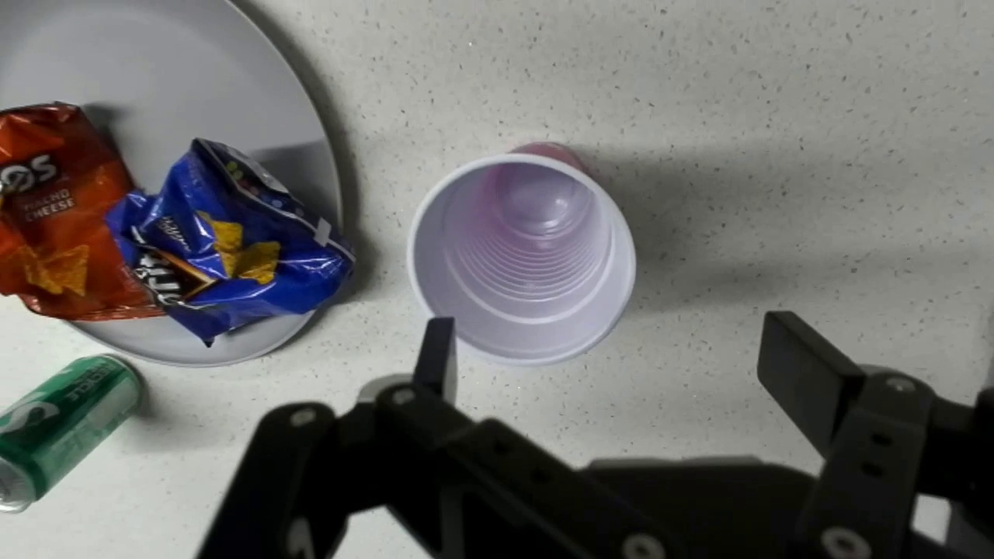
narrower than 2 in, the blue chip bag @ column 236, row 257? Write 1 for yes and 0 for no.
0
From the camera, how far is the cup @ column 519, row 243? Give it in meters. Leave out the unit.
0.335
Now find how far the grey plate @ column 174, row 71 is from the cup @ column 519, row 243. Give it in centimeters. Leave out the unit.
22.7
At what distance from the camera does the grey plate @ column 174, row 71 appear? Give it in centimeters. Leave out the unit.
33.3
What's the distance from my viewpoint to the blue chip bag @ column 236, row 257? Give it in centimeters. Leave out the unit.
31.3
